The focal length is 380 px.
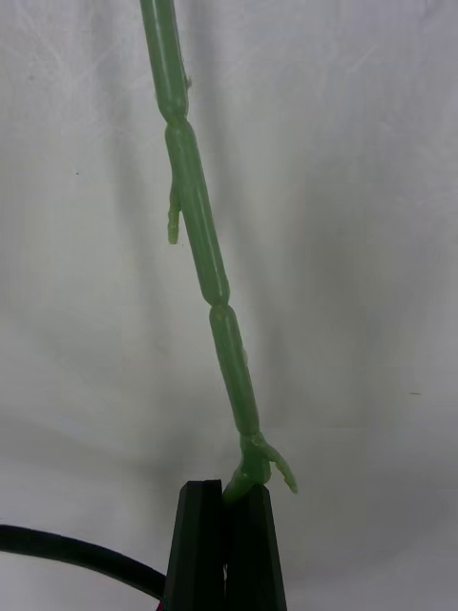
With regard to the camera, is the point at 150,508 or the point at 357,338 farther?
the point at 150,508

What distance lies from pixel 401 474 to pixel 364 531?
0.113 ft

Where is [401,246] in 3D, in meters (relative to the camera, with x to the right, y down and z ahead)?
(0.055, -0.019, 0.117)

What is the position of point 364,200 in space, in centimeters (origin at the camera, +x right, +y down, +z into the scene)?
(4.1, -3.1, 11.2)

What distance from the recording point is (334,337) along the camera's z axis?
12.9 cm

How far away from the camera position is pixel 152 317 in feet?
0.417

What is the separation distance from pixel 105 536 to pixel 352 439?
0.122 metres

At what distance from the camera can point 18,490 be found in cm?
16.1

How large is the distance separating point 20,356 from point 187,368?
60 millimetres

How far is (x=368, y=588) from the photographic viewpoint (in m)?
0.179

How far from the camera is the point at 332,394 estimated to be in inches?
5.37

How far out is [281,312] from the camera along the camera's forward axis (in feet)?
0.413

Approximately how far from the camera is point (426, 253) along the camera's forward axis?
11.7 centimetres

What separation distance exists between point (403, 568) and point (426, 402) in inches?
3.78

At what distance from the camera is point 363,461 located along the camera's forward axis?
5.75 inches

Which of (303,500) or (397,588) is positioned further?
(397,588)

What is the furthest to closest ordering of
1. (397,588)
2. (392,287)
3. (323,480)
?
(397,588), (323,480), (392,287)

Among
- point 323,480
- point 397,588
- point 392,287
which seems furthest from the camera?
point 397,588

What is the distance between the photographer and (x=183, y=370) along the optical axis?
13.5 centimetres

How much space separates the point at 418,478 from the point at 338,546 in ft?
0.162

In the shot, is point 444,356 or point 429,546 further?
point 429,546

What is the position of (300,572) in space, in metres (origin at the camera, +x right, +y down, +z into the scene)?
(0.034, 0.126, 0.175)

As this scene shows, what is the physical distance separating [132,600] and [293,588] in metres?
0.077
